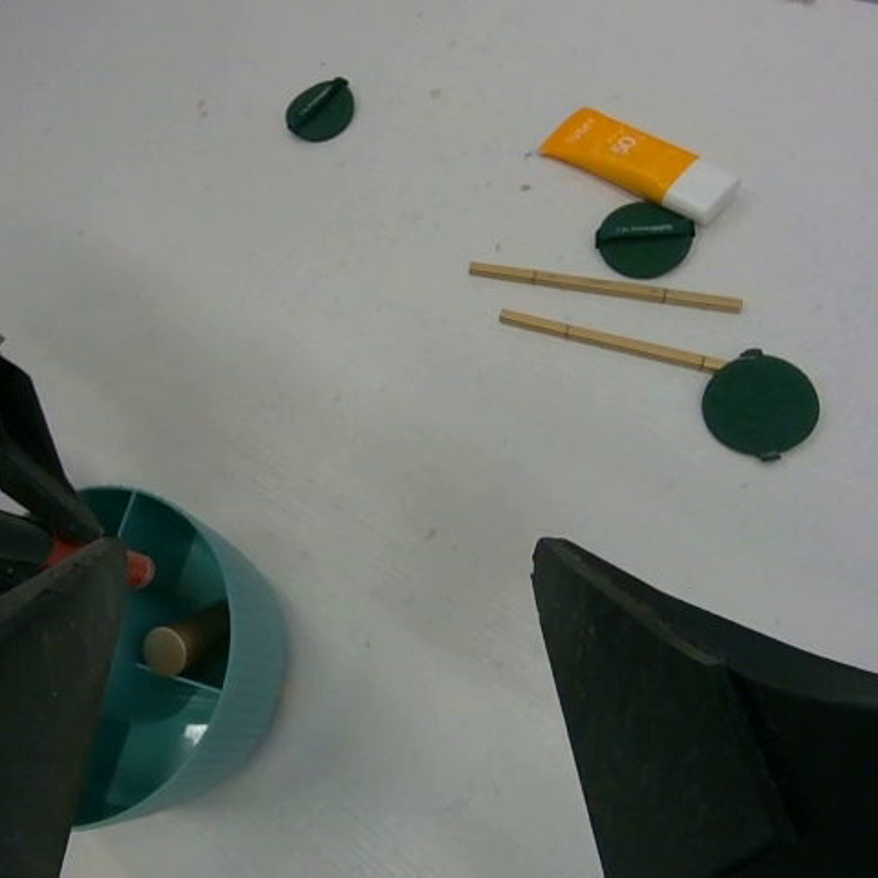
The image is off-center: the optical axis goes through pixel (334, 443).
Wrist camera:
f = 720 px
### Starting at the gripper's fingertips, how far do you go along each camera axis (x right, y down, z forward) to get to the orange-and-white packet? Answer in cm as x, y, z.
(17.8, -19.6, 27.9)

